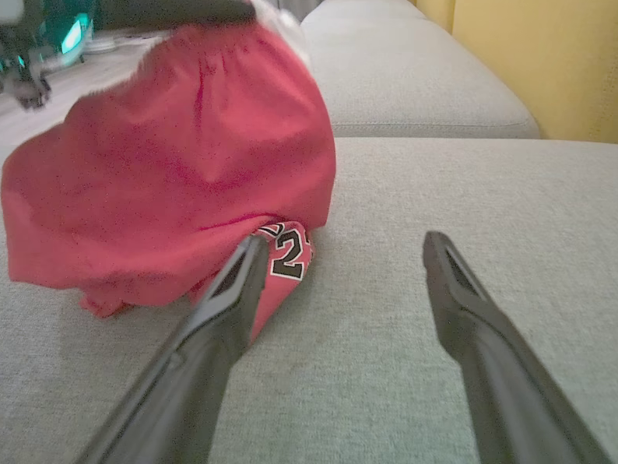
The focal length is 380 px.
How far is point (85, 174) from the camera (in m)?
0.181
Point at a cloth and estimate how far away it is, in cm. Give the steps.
Location: (169, 191)
Edges: (151, 306), (188, 24)
Span in pixels = sqrt((188 - 151)^2 + (306 - 24)^2) = 284 px
Real span ≈ 14.3 cm
Depth = focal length * real span / span in pixels = 380 * 14.3 / 284 = 19.1 cm
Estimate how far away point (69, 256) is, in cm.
17.4
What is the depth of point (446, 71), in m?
0.751
